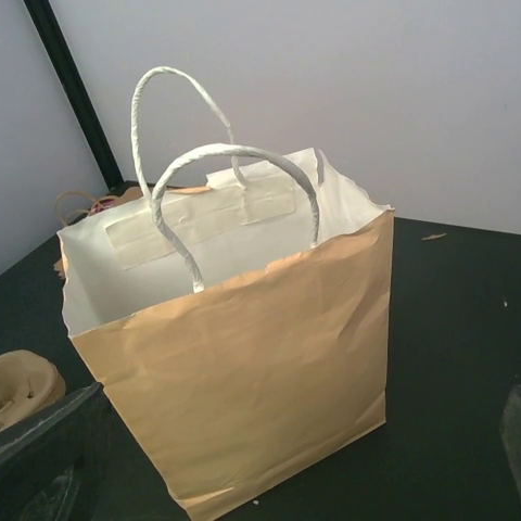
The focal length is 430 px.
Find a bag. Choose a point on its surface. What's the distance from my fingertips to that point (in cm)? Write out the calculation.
Where the fingertips would meet: at (307, 409), depth ≈ 9.6 cm
Bag: at (242, 379), depth ≈ 28.1 cm
Ahead = object depth − fingertip depth = 28.1 − 9.6 = 18.5 cm
Right of the fingertips ≈ -3.8 cm
Down from the fingertips ≈ 4.4 cm
Distance = √(ahead² + right² + down²) = √(18.5² + (-3.8)² + 4.4²) = 19.4 cm
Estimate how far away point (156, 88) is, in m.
0.784
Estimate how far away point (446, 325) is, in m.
0.535
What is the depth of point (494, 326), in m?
0.524
